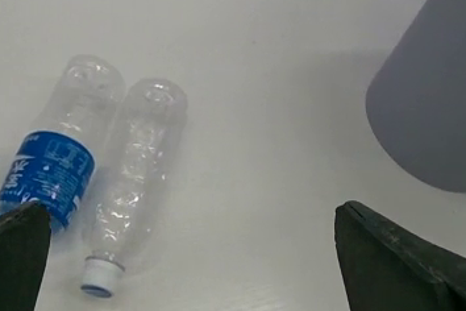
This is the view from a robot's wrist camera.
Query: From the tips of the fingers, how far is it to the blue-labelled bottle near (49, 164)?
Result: 28.9 centimetres
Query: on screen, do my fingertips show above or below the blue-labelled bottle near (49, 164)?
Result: below
